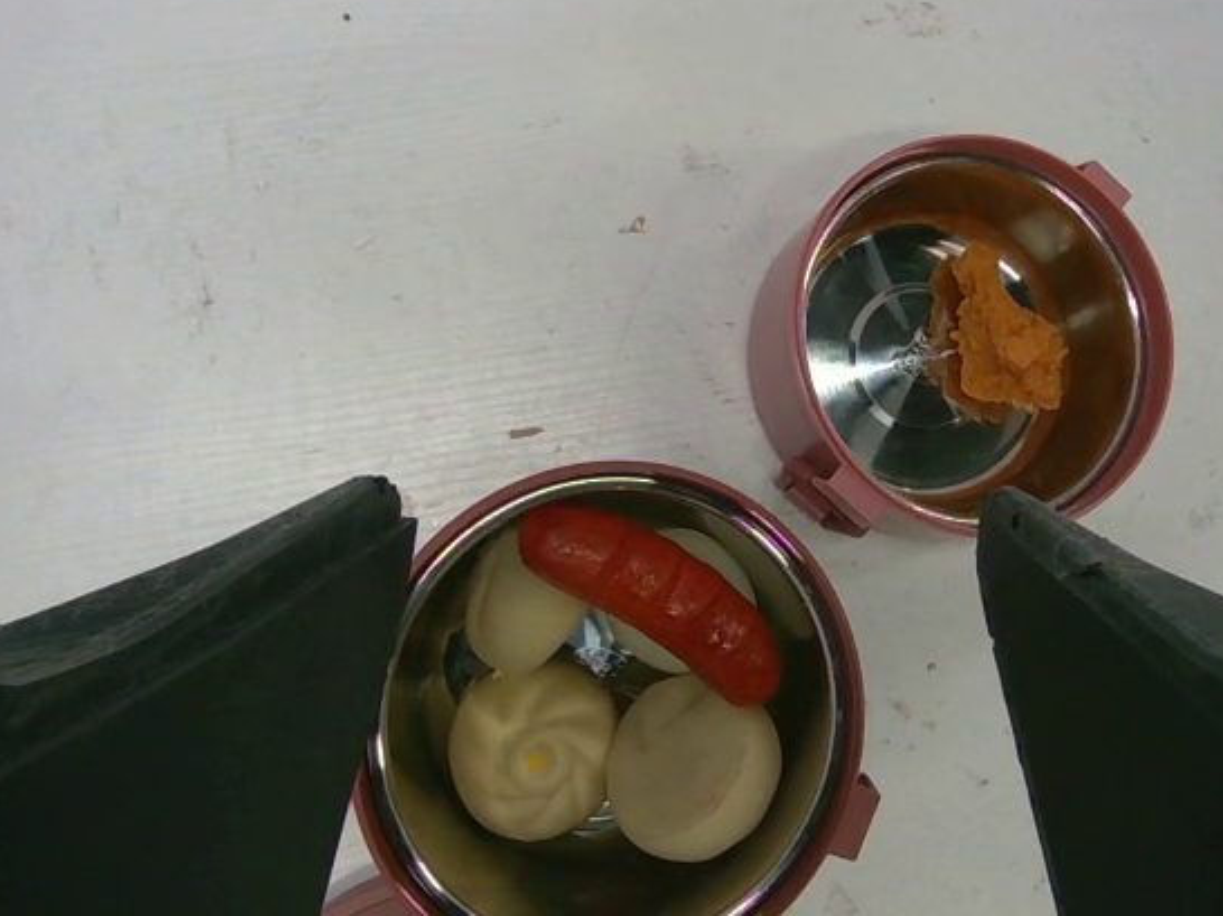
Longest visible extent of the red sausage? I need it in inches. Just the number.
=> 3.6
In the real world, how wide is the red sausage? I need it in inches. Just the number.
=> 1.0
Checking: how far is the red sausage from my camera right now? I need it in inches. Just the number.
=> 11.2
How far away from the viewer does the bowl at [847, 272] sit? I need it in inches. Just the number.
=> 15.5
